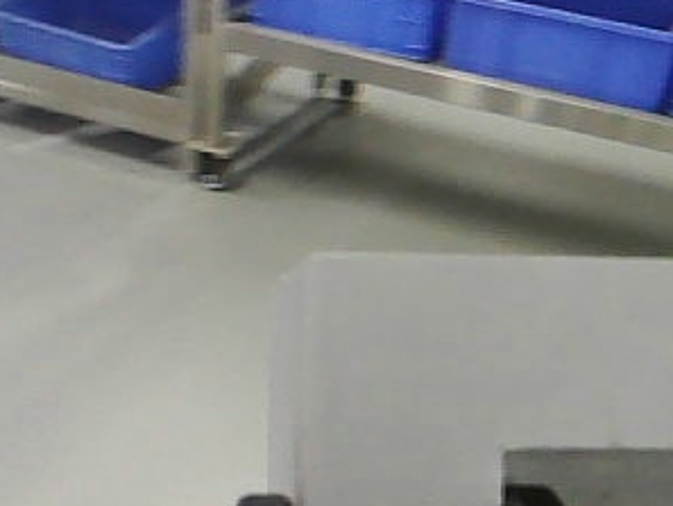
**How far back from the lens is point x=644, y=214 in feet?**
8.9 ft

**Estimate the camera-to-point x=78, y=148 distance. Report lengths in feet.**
8.9 ft

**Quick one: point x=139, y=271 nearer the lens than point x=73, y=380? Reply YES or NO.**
NO

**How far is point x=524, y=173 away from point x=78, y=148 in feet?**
3.6 ft

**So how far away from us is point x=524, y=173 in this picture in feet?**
9.4 ft

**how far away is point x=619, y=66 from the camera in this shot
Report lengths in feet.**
7.2 ft

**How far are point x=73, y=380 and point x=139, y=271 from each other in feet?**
1.3 ft

